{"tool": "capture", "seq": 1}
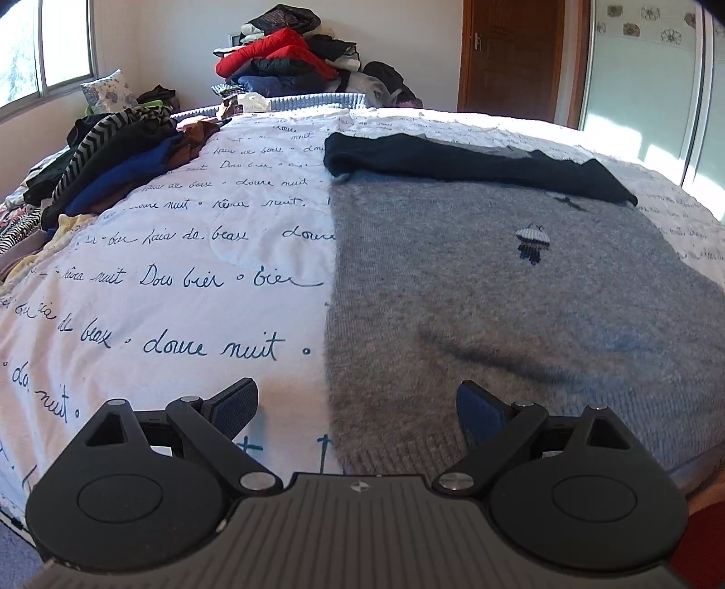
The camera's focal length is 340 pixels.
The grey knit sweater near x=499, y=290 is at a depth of 216 mm.
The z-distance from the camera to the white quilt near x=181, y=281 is 232 mm.
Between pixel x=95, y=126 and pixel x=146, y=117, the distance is 107 mm.
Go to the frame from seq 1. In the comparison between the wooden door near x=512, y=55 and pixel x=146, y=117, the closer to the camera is pixel x=146, y=117.
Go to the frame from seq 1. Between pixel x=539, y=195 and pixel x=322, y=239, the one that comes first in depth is pixel x=322, y=239.
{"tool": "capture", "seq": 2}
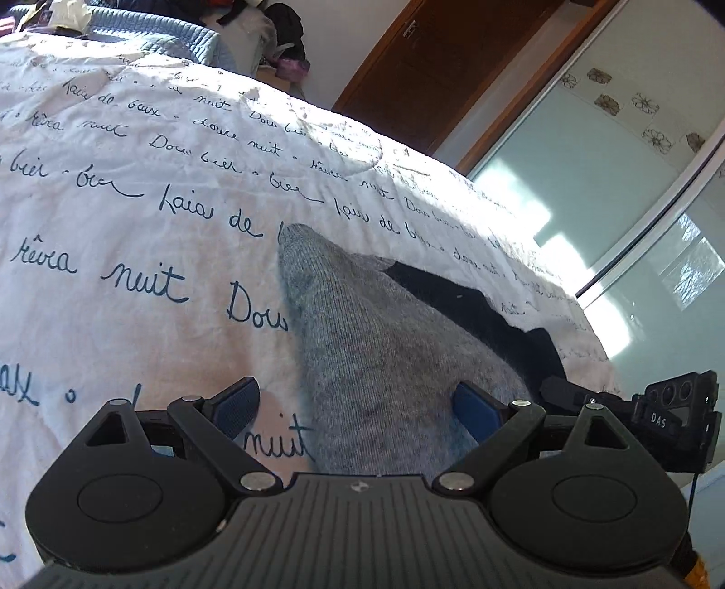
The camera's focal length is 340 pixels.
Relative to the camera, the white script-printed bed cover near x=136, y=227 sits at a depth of 153 mm.
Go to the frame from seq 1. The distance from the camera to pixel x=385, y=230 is 279 mm.
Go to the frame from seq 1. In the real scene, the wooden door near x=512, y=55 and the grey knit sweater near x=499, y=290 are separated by 2836 mm, point to point.
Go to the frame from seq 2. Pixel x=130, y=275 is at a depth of 136 mm.
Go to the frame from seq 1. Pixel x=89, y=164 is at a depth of 384 mm.
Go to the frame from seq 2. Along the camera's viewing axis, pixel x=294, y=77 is 1590 mm out.
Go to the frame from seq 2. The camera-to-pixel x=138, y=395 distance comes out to 109 mm.
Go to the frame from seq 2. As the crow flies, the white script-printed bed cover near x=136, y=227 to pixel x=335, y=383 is 136 mm.
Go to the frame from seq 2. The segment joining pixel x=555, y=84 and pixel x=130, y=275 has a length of 1616 mm.
